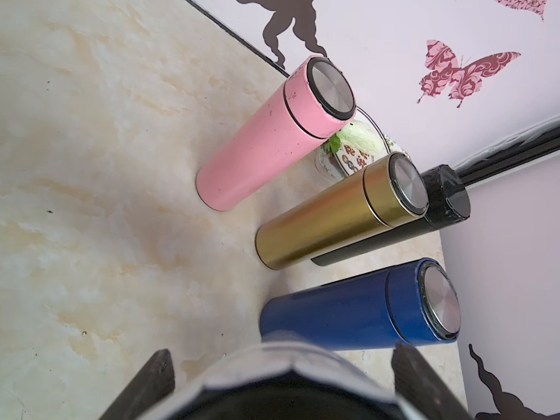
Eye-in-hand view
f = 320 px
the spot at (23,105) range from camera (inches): 12.4
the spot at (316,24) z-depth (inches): 22.3
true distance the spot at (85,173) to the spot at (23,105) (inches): 3.4
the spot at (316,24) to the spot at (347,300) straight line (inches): 18.7
